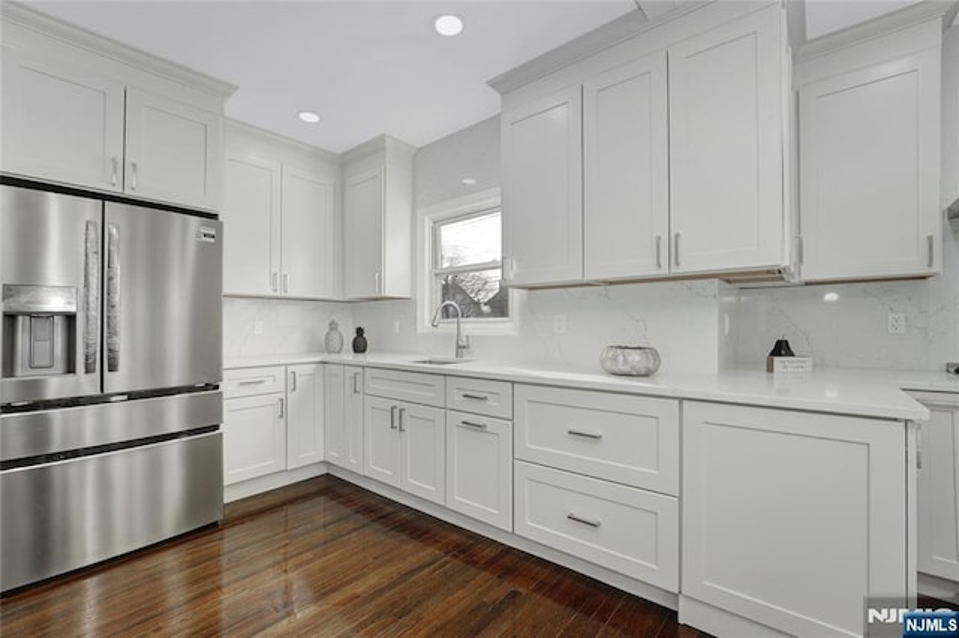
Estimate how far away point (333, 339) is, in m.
3.69
